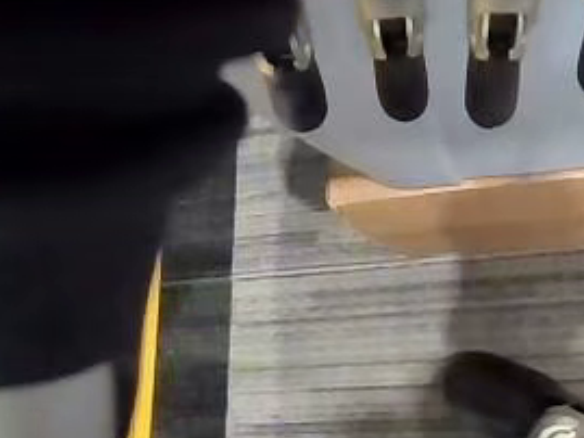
Of the point at <233, 354> and the point at <582, 148>, which one is farther from the camera?
The point at <233, 354>.
How far into the scene is the point at <127, 367>, counting from the camera?
81 mm.
depth check: the point at <561, 92> beyond the point at <339, 24>? (yes/no)
Yes.
How far is the point at <541, 352> from me, looking through this camera?
555 mm.
Find the distance between the point at <569, 265> and the camera.
562 mm.
Q: distance between the point at <569, 265> and the point at <127, 367>?
548 mm.
